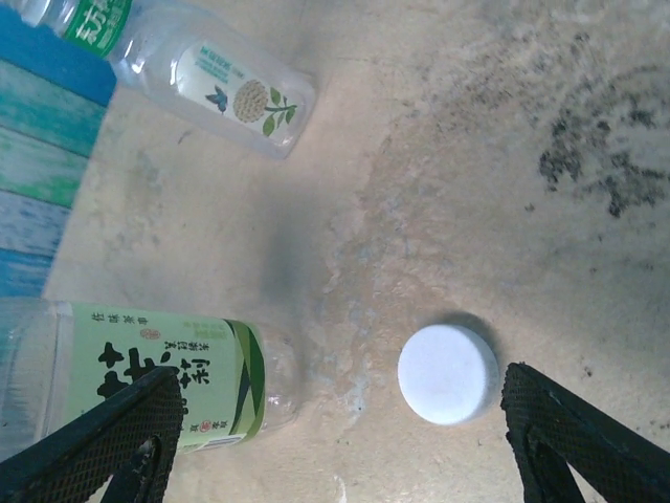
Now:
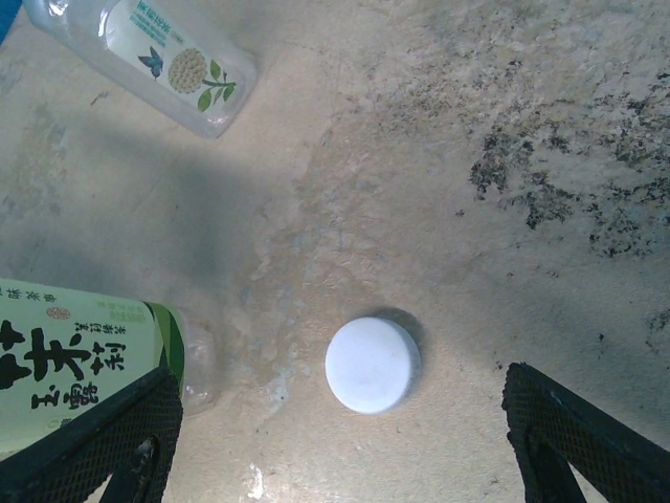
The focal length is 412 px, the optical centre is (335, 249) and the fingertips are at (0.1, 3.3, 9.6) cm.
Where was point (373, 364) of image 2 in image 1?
[446, 373]
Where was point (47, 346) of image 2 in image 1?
[142, 363]
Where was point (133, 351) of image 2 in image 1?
[216, 366]
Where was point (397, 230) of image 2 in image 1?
[463, 232]
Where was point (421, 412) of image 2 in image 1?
[502, 423]
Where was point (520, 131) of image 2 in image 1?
[593, 111]
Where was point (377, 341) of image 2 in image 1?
[449, 348]
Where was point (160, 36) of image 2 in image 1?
[222, 74]
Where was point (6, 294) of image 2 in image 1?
[108, 320]
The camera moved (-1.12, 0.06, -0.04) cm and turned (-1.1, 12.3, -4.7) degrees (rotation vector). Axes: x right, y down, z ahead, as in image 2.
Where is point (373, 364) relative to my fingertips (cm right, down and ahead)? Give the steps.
Same point in image 1: (446, 373)
Lens distortion: small
Corrected for the turn = (446, 373) rotated by (1.1, -12.3, 4.7) degrees = (345, 366)
Shift in x = 345 − 373 = -28 px
Pixels from centre = 345 − 335 = 10 px
Depth = (focal length × move right − pixels from centre × move ahead) / shift = (412 × (-1.12) − 10 × (-0.04)) / (-28) = (-461.44 − (-0.4)) / (-28) = -461.04 / (-28) = 16.5 cm
Right of the camera = (x − centre x) × depth / focal length = (373 − 335) × 16.5 / 412 = 1.5 cm
Down from the camera = (y − centre y) × depth / focal length = (364 − 249) × 16.5 / 412 = 4.6 cm
From the fingertips = (right, down, depth) − fingertips = (1.5, 4.6, 16.5) − (0.1, 3.3, 9.6) = (1.4, 1.3, 6.9) cm
Between the fingers? no
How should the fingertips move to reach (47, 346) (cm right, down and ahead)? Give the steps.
Same point in image 1: (142, 363)
Lens distortion: small
Corrected for the turn = (142, 363) rotated by (1.1, -12.3, 4.7) degrees = (11, 348)
Shift in x = 11 − 47 = -36 px
Pixels from centre = 11 − 335 = -324 px
Depth = (focal length × move right − pixels from centre × move ahead) / shift = (412 × (-1.12) − (-324) × (-0.04)) / (-36) = (-461.44 − 12.96) / (-36) = -474.4 / (-36) = 13.2 cm
Right of the camera ≈ -9.4 cm
Down from the camera ≈ 3.2 cm
From the fingertips = (right, down, depth) − fingertips = (-9.4, 3.2, 13.2) − (0.1, 3.3, 9.6) = (-9.5, -0.1, 3.6) cm
Between the fingers? no
